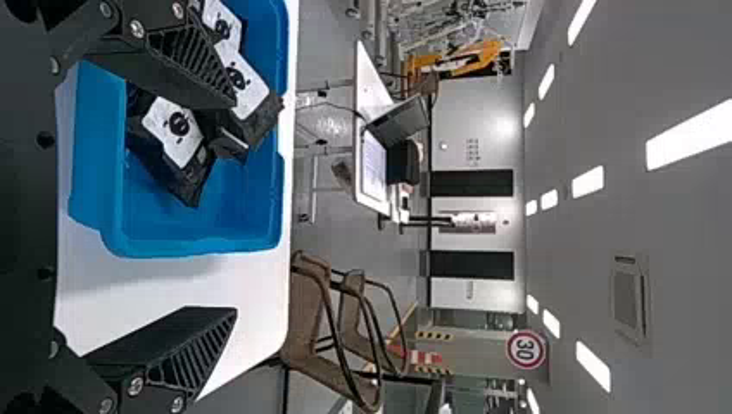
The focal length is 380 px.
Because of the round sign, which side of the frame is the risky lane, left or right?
right
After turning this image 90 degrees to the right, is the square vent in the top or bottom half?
bottom
